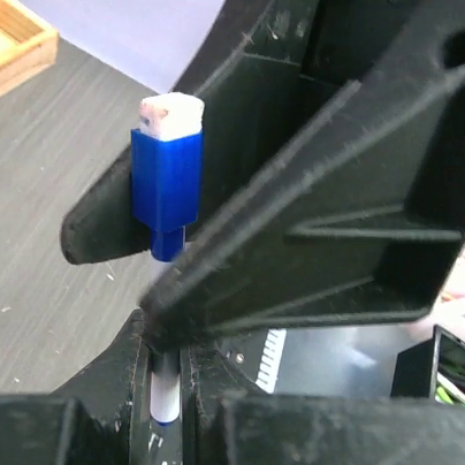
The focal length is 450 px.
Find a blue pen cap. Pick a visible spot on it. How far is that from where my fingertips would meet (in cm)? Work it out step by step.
Where the fingertips would meet: pixel (161, 320), depth ~ 14.9 cm
Blue pen cap: pixel (166, 166), depth ~ 9.9 cm
Ahead = object depth - fingertip depth = 9.9 - 14.9 = -5.0 cm
Right of the fingertips ~ 0.2 cm
Down from the fingertips ~ -3.9 cm
Straight-line distance = sqrt(ahead**2 + right**2 + down**2) = sqrt((-5.0)**2 + 0.2**2 + (-3.9)**2) = 6.3 cm
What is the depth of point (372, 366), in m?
0.611
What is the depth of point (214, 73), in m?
0.114
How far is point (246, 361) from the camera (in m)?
0.542
